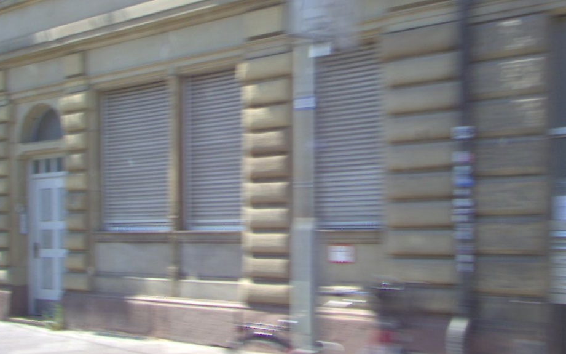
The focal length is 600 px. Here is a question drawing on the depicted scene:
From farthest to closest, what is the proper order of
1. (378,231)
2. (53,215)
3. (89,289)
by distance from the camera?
(53,215)
(89,289)
(378,231)

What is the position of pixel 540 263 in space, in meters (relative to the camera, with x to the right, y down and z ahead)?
(2.36, 0.77, 5.52)

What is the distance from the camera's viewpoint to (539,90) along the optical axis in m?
5.65

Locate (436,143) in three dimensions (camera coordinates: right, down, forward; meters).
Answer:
(1.54, -0.32, 6.16)

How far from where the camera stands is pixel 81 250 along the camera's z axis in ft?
28.7

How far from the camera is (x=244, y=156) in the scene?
745cm

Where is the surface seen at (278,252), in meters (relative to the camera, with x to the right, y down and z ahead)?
(-0.06, 0.85, 6.97)

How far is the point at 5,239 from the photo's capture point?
9.64 meters

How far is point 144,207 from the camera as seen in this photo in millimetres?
8529

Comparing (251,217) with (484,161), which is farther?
(251,217)

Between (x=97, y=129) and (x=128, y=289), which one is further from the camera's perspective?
(x=97, y=129)

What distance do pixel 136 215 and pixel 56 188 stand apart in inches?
75.3

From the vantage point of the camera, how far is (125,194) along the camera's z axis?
874 centimetres

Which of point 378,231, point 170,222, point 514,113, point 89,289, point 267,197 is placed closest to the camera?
point 514,113

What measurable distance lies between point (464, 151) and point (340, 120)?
5.36ft

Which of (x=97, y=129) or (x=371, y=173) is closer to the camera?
(x=371, y=173)

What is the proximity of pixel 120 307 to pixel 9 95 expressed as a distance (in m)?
4.06

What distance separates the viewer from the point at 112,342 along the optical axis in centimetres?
766

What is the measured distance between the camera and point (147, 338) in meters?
7.73

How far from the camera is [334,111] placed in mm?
7044

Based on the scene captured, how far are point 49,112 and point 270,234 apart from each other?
4858mm

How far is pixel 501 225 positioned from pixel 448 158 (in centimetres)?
80

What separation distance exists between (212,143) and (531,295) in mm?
4283
